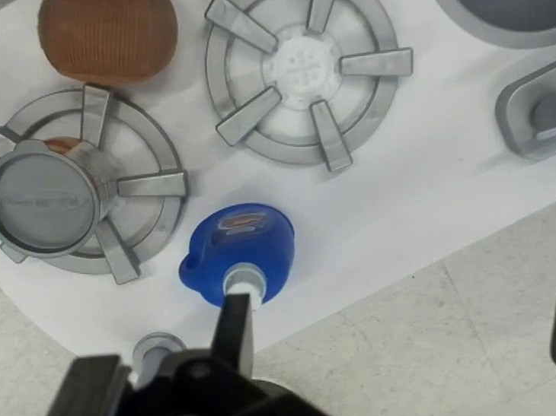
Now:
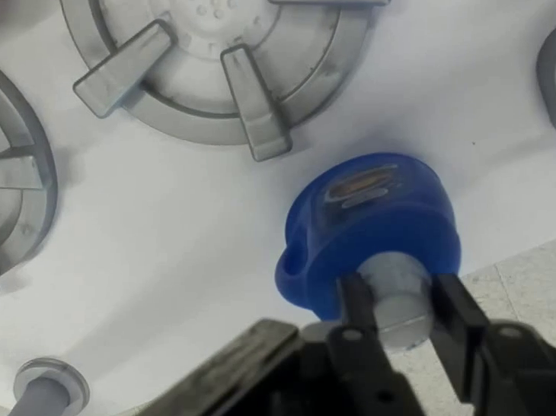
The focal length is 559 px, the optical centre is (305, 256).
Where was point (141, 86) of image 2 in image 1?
[255, 127]
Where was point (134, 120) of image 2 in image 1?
[245, 150]
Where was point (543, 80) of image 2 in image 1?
[499, 119]
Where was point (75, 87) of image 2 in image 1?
[217, 127]
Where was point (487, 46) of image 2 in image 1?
[466, 100]
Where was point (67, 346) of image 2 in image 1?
[173, 323]
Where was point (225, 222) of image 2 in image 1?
[300, 219]
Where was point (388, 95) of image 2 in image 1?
[407, 130]
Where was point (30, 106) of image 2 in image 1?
[173, 143]
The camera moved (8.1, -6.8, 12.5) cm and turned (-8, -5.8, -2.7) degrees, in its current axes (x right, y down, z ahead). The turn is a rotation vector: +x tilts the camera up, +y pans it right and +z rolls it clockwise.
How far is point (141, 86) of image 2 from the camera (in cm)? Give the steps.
Match in image 1: (255, 127)
Lens distortion: small
Without the rotation = (255, 127) rotated by (8, 5.8, 2.7) degrees = (319, 41)
Shift in x = 319 - 141 = 178 px
Pixels from centre = 319 - 305 = 14 px
Depth = (focal length * move right - pixels from centre * move ahead) / shift = (559 * 8.1 - 14 * 12.5) / 178 = (4527.9 - 175) / 178 = 4352.9 / 178 = 24.5 cm
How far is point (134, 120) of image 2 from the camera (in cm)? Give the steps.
Match in image 1: (245, 150)
Lens distortion: small
Without the rotation = (245, 150) rotated by (8, 5.8, 2.7) degrees = (308, 66)
Shift in x = 308 - 134 = 174 px
Pixels from centre = 308 - 305 = 3 px
Depth = (focal length * move right - pixels from centre * move ahead) / shift = (559 * 8.1 - 3 * 12.5) / 174 = (4527.9 - 37.5) / 174 = 4490.4 / 174 = 25.8 cm
